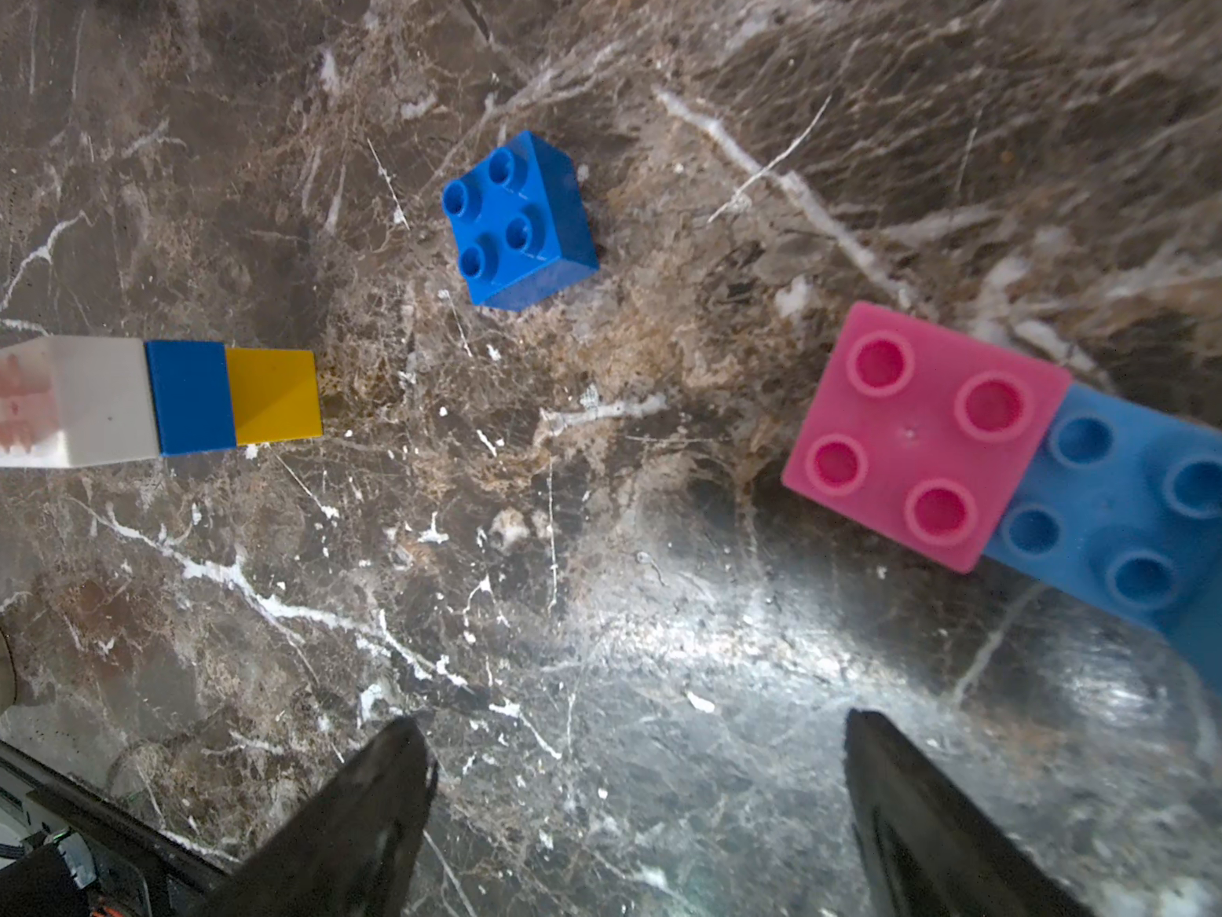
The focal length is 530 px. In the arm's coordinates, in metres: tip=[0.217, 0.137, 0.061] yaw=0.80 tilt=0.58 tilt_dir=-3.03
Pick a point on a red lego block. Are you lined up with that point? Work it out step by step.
Red lego block: at (929, 417)
Spot straight below the gripper: (729, 623)
Offset right in the picture: about 0.043 m
Offset up in the picture: about 0.056 m
Picture right, in the arm's axes = (cos(yaw), sin(yaw)) = (cos(0.80), sin(0.80)) = (0.697, 0.717)
Picture up, in the arm's axes = (-sin(yaw), cos(yaw)) = (-0.717, 0.697)
Move = offset right * picture right + offset up * picture up = 0.043 * (0.697, 0.717) + 0.056 * (-0.717, 0.697) = (-0.010, 0.070) m
New position = tip + move = (0.217, 0.137) + (-0.010, 0.070) = (0.207, 0.207) m
Distance to move = sqrt((-0.010)^2 + 0.070^2) = 0.071 m
Lined up (within 0.02 m)? 0.071 >= 0.02, so no
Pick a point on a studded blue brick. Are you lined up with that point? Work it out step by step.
Studded blue brick: at (525, 251)
Spot straight below the gripper: (729, 623)
Offset right in the picture: about -0.045 m
Offset up in the picture: about 0.090 m
Picture right, in the arm's axes = (cos(yaw), sin(yaw)) = (cos(0.80), sin(0.80)) = (0.697, 0.717)
Picture up, in the arm's axes = (-sin(yaw), cos(yaw)) = (-0.717, 0.697)
Move = offset right * picture right + offset up * picture up = -0.045 * (0.697, 0.717) + 0.090 * (-0.717, 0.697) = (-0.096, 0.030) m
New position = tip + move = (0.217, 0.137) + (-0.096, 0.030) = (0.121, 0.167) m
Distance to move = sqrt((-0.096)^2 + 0.030^2) = 0.101 m
Lined up (within 0.02 m)? 0.101 >= 0.02, so no
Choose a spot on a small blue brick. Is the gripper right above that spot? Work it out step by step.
Small blue brick: at (185, 364)
Spot straight below the gripper: (729, 623)
Offset right in the picture: about -0.158 m
Offset up in the picture: about 0.065 m
Picture right, in the arm's axes = (cos(yaw), sin(yaw)) = (cos(0.80), sin(0.80)) = (0.697, 0.717)
Picture up, in the arm's axes = (-sin(yaw), cos(yaw)) = (-0.717, 0.697)
Move = offset right * picture right + offset up * picture up = -0.158 * (0.697, 0.717) + 0.065 * (-0.717, 0.697) = (-0.157, -0.068) m
New position = tip + move = (0.217, 0.137) + (-0.157, -0.068) = (0.060, 0.069) m
Distance to move = sqrt((-0.157)^2 + (-0.068)^2) = 0.171 m
Lined up (within 0.02 m)? 0.171 >= 0.02, so no
